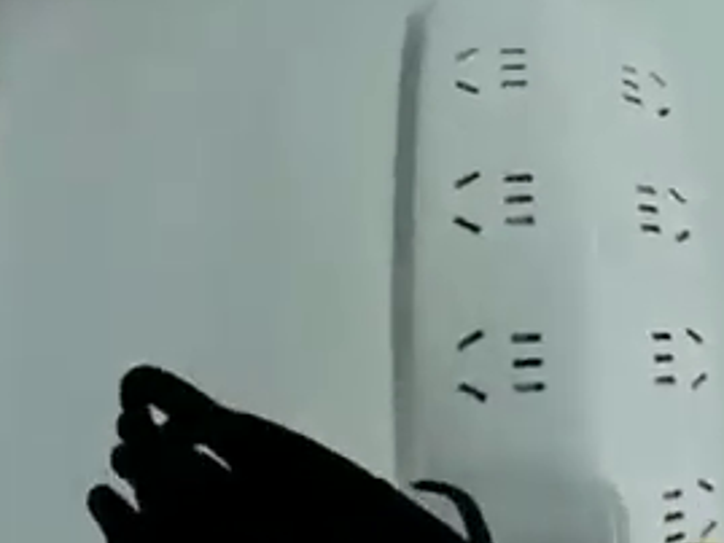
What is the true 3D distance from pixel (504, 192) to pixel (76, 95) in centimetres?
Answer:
17.0
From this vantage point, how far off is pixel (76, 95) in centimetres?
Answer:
19.9
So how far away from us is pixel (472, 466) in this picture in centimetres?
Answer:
13.5
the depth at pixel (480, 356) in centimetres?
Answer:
14.3
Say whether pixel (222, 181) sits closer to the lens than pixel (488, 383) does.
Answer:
no
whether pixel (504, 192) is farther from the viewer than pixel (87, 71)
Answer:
no
